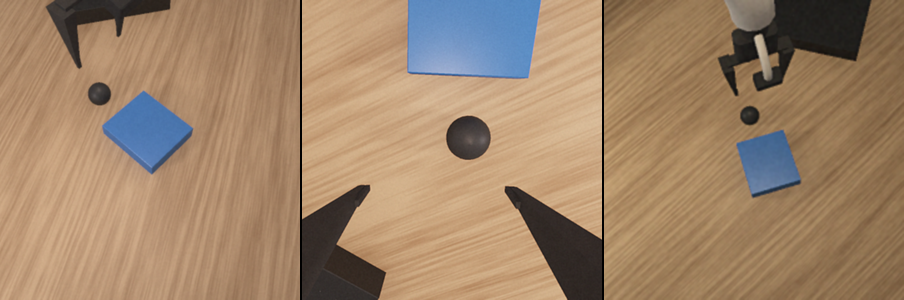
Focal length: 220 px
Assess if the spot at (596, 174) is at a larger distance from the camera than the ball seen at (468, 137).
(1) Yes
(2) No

1

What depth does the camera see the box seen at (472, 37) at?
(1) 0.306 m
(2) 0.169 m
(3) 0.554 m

2

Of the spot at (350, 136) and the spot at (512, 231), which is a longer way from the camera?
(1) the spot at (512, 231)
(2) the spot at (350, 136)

1

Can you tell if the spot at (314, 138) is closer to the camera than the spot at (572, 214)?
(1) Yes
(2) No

1

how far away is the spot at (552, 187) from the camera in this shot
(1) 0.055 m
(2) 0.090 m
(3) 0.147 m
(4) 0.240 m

4

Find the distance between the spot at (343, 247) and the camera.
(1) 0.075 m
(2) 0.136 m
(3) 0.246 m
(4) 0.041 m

3

